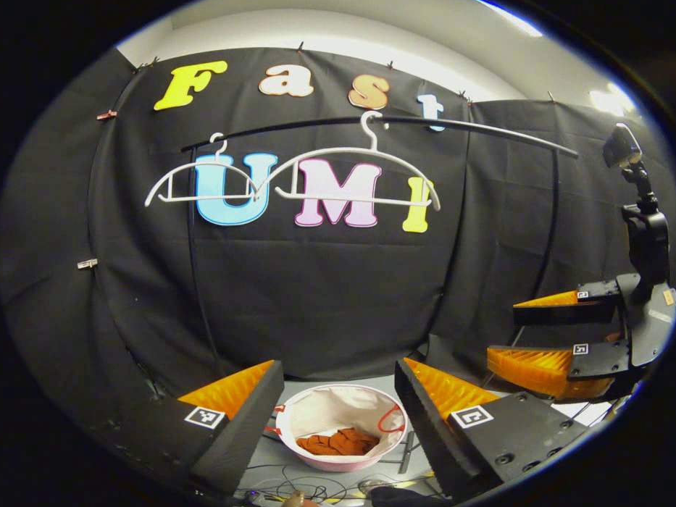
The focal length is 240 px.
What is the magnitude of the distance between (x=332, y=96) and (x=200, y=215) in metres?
0.80

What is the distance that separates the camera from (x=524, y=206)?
77.4 centimetres

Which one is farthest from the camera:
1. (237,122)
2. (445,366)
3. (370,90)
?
(445,366)

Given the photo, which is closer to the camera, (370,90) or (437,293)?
(370,90)

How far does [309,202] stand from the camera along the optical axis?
862 mm

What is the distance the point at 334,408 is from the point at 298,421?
14.5 cm

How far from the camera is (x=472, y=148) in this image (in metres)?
0.92

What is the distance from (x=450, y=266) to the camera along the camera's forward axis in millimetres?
1183

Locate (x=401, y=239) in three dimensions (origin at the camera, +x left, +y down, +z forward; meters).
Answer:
(-0.289, -0.074, 1.031)

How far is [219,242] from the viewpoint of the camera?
31.31 inches

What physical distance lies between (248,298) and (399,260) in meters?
0.70

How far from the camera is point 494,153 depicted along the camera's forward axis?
804 millimetres

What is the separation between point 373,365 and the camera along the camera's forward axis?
1.21 meters

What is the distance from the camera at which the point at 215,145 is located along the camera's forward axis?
0.71m

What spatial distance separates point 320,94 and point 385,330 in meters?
1.36

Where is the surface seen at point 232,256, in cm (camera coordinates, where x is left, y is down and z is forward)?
(40.6, 1.0, 82.4)

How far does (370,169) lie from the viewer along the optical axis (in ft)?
3.03

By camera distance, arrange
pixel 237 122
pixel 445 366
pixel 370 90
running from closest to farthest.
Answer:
pixel 237 122
pixel 370 90
pixel 445 366

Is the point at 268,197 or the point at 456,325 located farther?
the point at 456,325

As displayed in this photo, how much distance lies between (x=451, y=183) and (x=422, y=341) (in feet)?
3.52

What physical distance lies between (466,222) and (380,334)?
817 millimetres

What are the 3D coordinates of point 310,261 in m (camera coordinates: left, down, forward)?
(0.111, 0.038, 0.925)

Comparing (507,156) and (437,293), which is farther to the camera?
(437,293)
